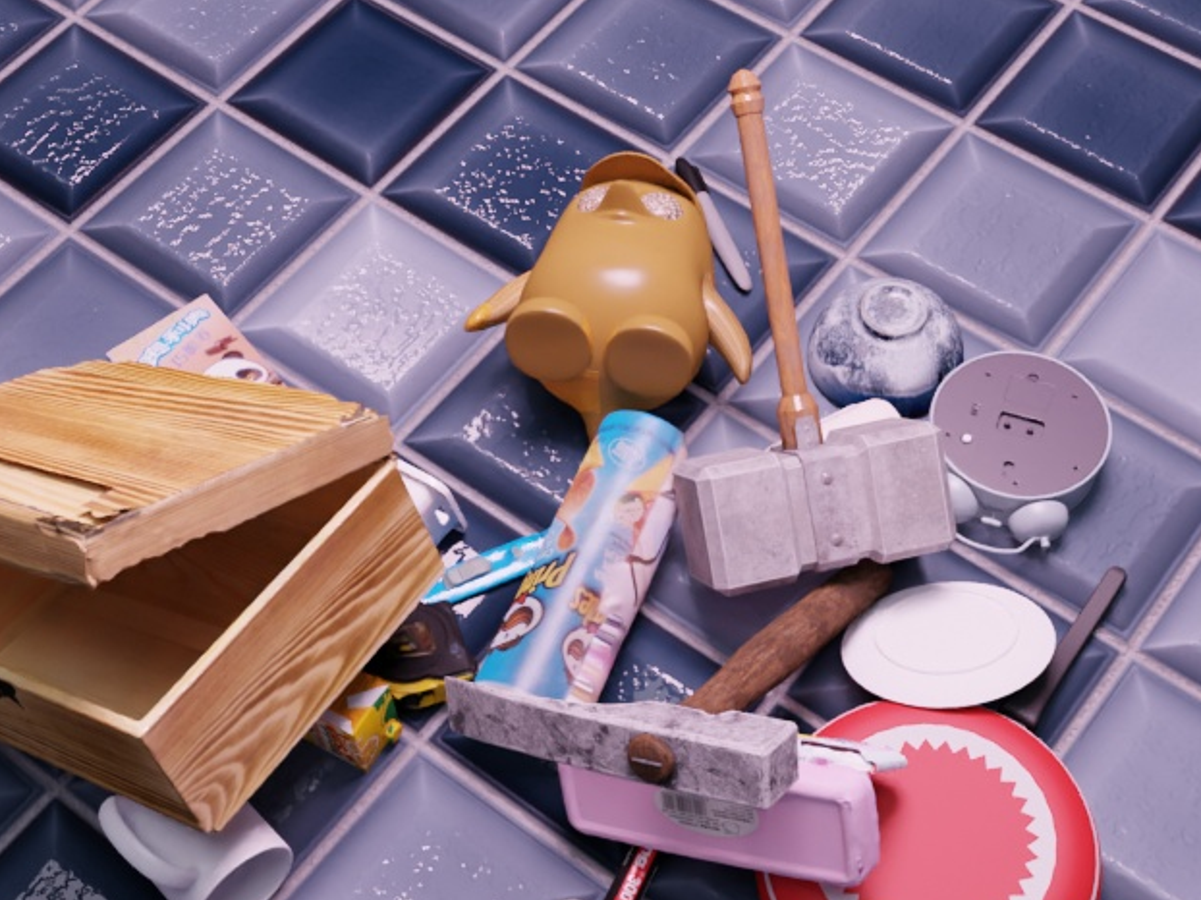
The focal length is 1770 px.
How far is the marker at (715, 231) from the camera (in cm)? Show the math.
Edge pixels: (680, 157), (748, 293)
Actual size across the line of sight ≈ 11.6 cm
Apparent size = √((748 - 680)² + (293 - 157)²) = 152 px
Distance from the camera = focal length × actual size / apparent size = 1770 × 11.6 / 152 = 135.1 cm
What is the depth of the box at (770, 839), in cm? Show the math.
Edge pixels: (557, 769), (878, 833)
Actual size across the line of sight ≈ 19.7 cm
Apparent size = √((878 - 557)² + (833 - 769)²) = 327 px
Distance from the camera = focal length × actual size / apparent size = 1770 × 19.7 / 327 = 106.6 cm
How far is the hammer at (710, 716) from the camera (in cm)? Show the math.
Edge pixels: (449, 711), (888, 584)
Actual size across the line of sight ≈ 28.3 cm
Apparent size = √((888 - 449)² + (711 - 584)²) = 457 px
Distance from the camera = focal length × actual size / apparent size = 1770 × 28.3 / 457 = 109.6 cm
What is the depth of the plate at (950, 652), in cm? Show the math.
Edge pixels: (841, 644), (1056, 644)
Actual size across the line of sight ≈ 13.8 cm
Apparent size = 1056 - 841 = 215 px
Distance from the camera = focal length × actual size / apparent size = 1770 × 13.8 / 215 = 113.6 cm
